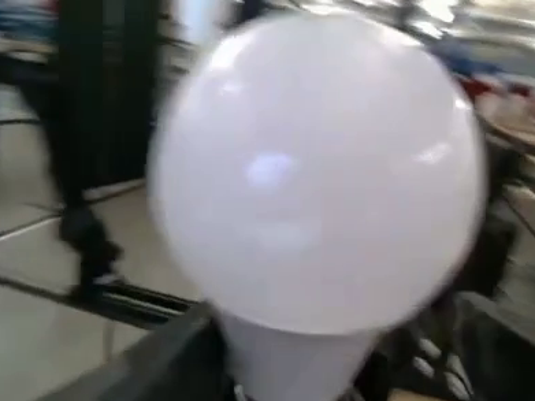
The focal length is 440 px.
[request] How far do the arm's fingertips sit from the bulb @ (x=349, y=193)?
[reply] My estimate: 4.6 cm.
